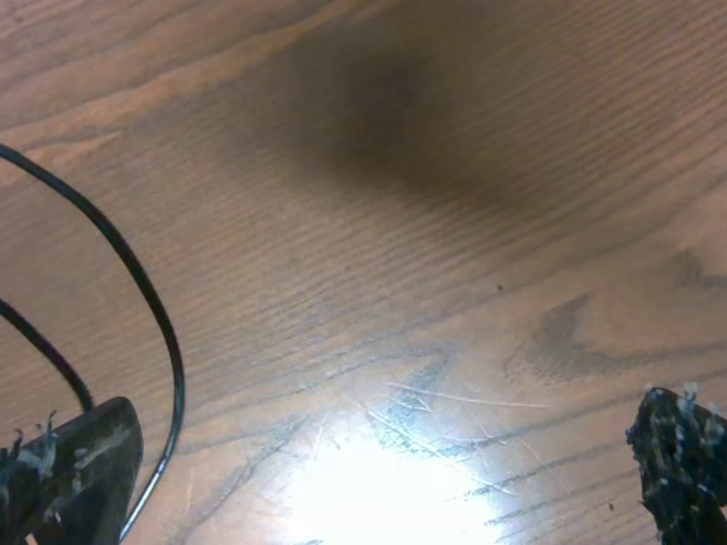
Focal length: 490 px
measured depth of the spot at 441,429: 9.9 in
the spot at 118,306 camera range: 10.5 in
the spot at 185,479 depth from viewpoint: 10.3 in
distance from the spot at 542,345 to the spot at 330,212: 5.1 in
